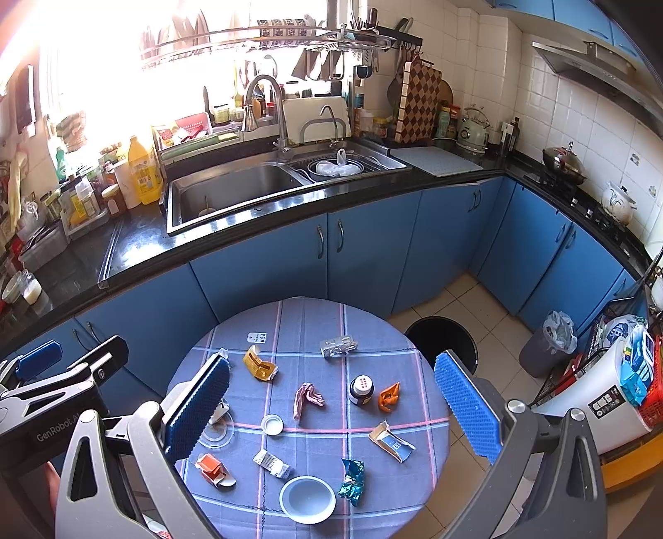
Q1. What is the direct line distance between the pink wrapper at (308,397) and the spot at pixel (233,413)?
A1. Best guess: 15.5 cm.

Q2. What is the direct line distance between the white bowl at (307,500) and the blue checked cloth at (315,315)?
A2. Best guess: 40.8 cm.

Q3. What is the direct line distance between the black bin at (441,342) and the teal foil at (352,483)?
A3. Best guess: 51.7 cm.

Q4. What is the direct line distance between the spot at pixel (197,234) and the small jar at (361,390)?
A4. Best guess: 48.4 cm.

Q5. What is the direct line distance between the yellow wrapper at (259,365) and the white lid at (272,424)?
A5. Best guess: 12.1 cm.

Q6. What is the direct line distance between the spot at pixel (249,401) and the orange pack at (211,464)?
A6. Best guess: 15.6 cm.

